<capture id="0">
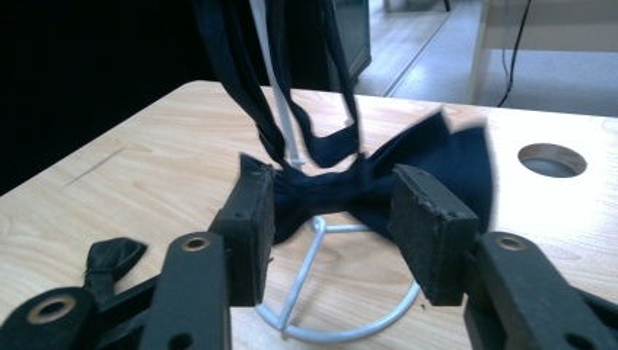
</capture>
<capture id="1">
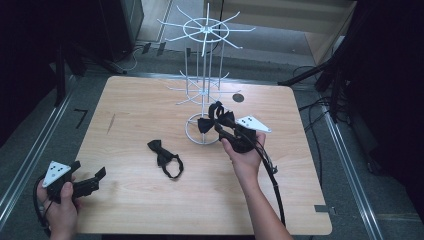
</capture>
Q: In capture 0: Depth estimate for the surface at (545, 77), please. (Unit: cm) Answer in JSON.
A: {"value_cm": 158.3}
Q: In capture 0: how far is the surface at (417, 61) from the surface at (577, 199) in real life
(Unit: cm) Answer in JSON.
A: {"value_cm": 196.8}
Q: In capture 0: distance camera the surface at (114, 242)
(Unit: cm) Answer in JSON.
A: {"value_cm": 27.2}
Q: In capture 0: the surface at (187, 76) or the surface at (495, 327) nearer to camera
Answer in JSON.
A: {"value": "surface at (495, 327)"}
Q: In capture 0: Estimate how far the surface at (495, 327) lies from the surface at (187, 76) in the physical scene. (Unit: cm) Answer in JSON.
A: {"value_cm": 143.6}
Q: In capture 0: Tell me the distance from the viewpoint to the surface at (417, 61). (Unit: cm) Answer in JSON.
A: {"value_cm": 200.2}
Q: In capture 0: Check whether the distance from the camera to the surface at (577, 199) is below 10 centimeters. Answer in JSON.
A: {"value": false}
